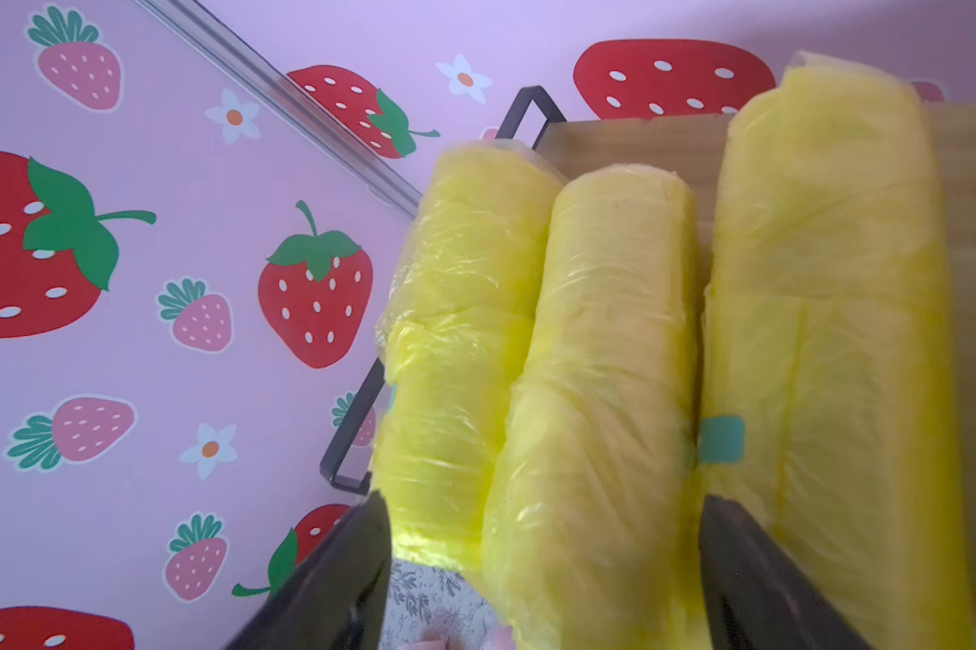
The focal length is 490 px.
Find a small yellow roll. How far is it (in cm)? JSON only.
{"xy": [584, 509], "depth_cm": 10.6}
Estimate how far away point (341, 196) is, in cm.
73.2
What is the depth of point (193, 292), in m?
0.59
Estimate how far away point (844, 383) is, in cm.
9.6
